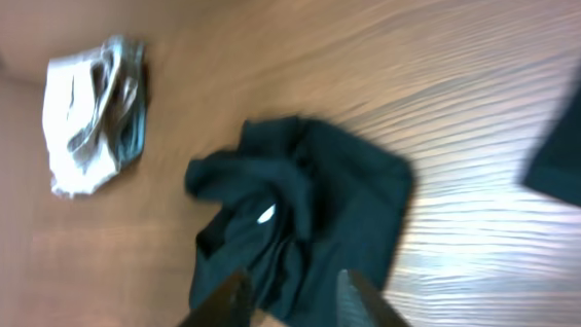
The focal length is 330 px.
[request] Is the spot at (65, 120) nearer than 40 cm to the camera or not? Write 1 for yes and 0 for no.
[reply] 0
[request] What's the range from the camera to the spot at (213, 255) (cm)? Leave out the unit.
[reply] 40.5
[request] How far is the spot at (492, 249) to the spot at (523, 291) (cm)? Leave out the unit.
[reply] 3.9
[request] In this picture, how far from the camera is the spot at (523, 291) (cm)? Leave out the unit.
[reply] 27.1
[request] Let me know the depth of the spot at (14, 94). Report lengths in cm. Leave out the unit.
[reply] 86.7
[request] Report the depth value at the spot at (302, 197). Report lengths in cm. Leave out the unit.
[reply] 31.3
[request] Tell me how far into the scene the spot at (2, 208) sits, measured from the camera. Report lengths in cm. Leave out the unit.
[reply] 85.4
